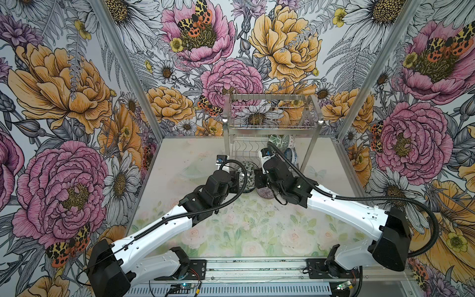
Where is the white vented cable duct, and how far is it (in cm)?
(311, 289), 71.9 cm
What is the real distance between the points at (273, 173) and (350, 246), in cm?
34.4
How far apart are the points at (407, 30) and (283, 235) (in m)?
1.000
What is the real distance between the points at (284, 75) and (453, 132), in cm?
67.5
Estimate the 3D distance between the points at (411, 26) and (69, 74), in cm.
126.7
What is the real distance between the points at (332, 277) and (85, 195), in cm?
96.5
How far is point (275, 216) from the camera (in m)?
0.901
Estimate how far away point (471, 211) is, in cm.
56.2
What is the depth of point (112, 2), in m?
0.720
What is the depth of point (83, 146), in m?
0.657
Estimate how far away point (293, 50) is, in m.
0.872
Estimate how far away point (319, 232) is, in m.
0.854
